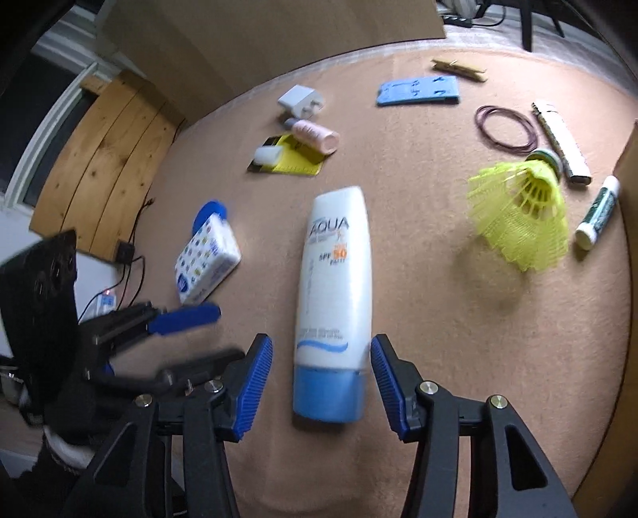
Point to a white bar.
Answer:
[562, 140]

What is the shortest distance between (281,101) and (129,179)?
43.6cm

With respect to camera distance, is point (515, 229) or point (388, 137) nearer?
point (515, 229)

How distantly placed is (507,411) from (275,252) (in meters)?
0.181

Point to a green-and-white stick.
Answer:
[598,211]

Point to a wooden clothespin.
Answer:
(459,70)

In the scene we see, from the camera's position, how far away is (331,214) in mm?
125

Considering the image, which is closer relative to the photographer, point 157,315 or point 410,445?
point 410,445

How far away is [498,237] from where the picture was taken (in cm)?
11.1

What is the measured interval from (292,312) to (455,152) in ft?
0.542

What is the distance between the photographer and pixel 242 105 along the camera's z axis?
0.323 m

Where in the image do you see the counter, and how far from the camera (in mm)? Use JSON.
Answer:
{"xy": [439, 319], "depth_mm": 124}

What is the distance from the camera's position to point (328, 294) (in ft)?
0.359

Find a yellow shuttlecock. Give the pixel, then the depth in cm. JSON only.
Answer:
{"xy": [522, 215], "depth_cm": 9.8}

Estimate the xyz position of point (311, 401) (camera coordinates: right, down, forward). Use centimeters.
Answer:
(-0.4, 6.1, 10.9)

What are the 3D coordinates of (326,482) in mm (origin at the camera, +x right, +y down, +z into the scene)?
(4, 141, 125)

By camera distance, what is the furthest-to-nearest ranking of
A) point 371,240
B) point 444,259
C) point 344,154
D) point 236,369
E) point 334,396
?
point 344,154
point 371,240
point 444,259
point 334,396
point 236,369

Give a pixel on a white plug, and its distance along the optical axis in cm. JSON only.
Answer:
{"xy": [299, 102], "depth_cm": 20.4}

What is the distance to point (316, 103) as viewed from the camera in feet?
0.693

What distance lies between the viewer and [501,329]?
0.105 metres

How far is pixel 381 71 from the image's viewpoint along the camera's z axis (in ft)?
0.640

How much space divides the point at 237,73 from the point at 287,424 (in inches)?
19.83

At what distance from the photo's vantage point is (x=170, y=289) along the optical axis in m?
0.268
